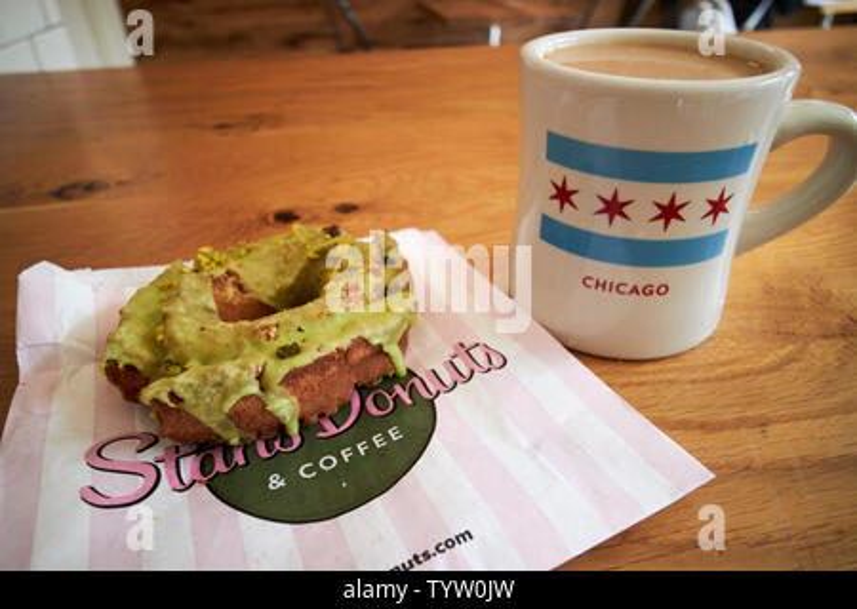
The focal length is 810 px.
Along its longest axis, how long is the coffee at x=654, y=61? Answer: 7.0 cm
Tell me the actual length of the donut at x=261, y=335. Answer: 9.2 cm
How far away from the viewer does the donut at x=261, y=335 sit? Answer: 23.5 cm
